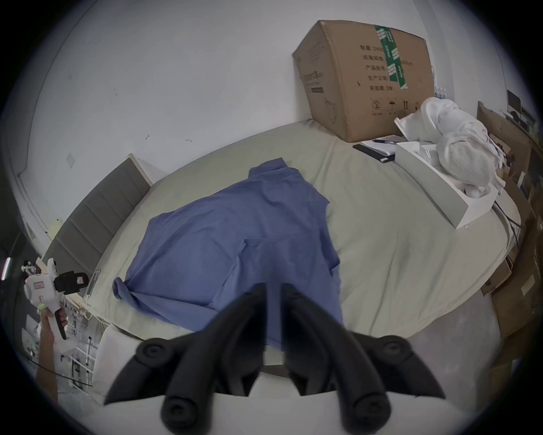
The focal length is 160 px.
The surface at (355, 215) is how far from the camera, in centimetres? The camera is 29.6 centimetres from the surface at (355, 215).
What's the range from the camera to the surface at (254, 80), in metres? Depth: 0.800 metres.
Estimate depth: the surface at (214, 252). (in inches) It's 13.5 inches away.
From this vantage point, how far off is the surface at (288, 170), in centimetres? Approximately 45.4 centimetres.
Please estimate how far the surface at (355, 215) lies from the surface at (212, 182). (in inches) Just about 21.8 inches.
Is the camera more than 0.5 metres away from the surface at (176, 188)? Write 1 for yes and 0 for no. 1
